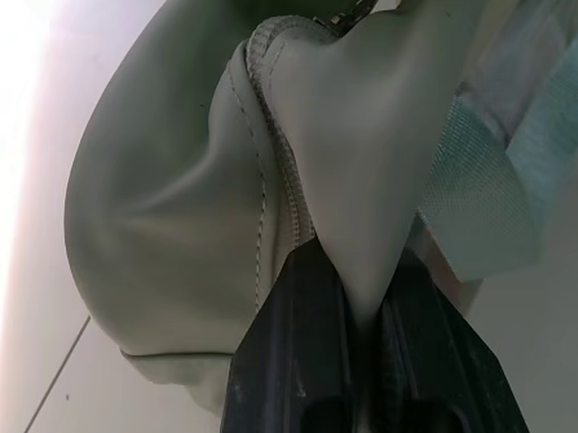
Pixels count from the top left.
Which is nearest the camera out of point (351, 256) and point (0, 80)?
point (351, 256)

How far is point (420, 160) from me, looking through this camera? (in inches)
2.9 inches

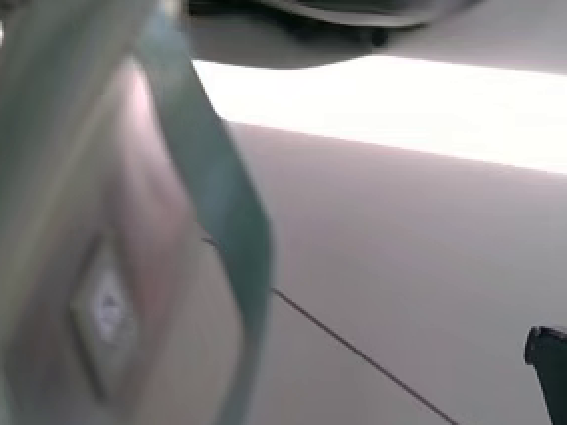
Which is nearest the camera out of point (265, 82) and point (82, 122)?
point (82, 122)

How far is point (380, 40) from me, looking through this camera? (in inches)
21.1 inches

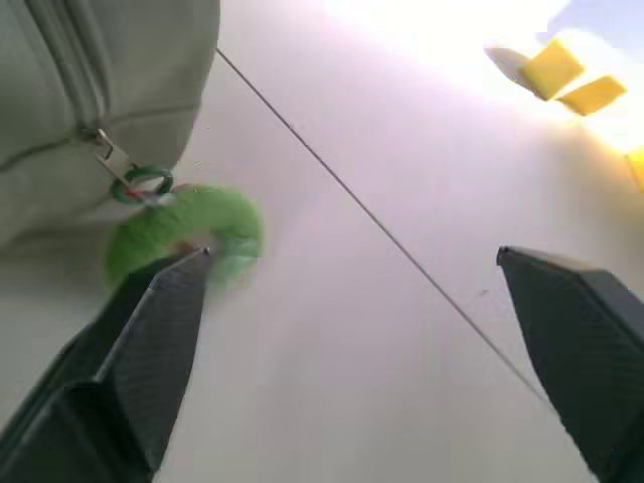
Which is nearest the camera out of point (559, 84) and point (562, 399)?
point (562, 399)

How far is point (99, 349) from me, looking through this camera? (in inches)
2.4 inches

